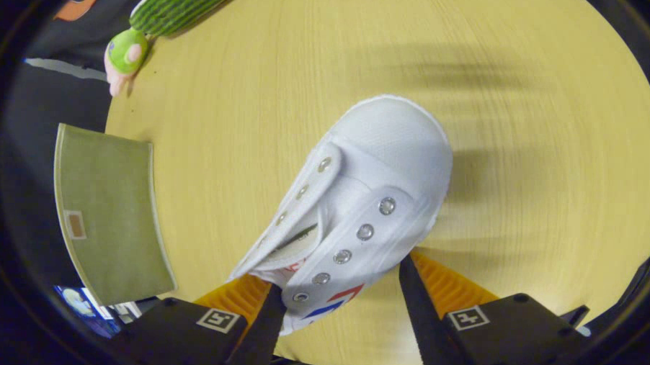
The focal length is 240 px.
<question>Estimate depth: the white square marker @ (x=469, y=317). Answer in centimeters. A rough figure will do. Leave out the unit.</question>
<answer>6</answer>
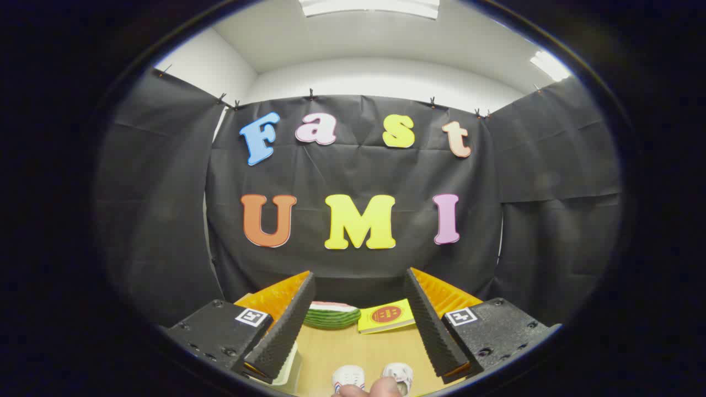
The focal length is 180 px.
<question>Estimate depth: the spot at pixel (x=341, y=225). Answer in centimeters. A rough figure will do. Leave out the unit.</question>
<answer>92</answer>
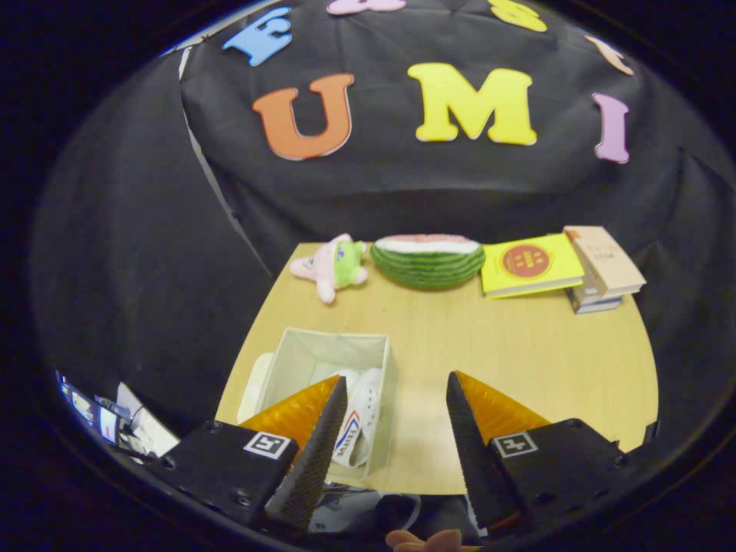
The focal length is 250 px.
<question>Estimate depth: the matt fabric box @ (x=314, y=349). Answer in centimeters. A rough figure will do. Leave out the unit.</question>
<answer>46</answer>
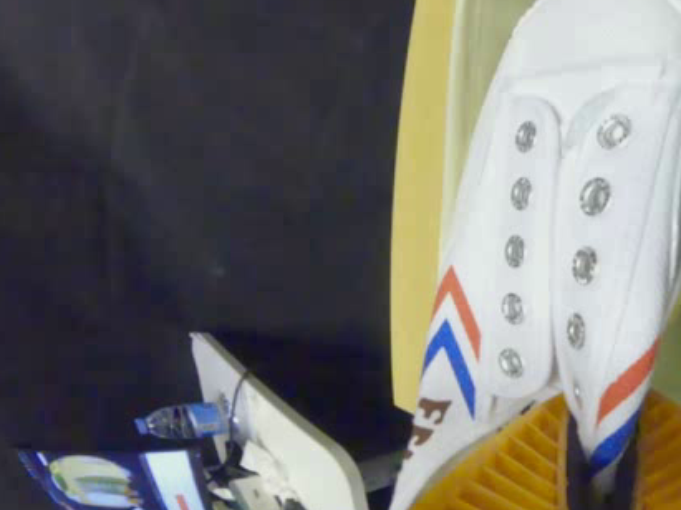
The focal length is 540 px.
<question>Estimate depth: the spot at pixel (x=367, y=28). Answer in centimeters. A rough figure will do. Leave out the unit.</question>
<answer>83</answer>
